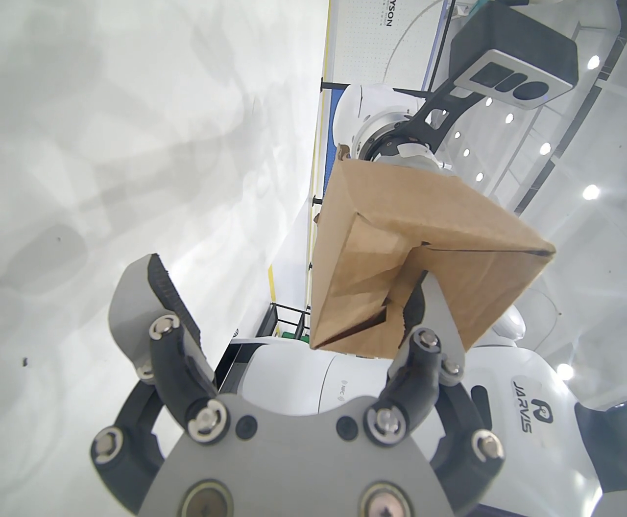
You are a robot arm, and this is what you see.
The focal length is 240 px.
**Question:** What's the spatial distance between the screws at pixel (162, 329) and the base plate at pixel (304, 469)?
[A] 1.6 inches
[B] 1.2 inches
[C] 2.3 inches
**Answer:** C

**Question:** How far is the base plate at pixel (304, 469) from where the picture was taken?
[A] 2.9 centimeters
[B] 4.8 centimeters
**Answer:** B

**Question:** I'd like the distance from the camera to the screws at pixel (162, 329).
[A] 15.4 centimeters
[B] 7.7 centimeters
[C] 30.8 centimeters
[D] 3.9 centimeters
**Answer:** B

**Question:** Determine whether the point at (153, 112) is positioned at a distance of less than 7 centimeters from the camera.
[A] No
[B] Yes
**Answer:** A

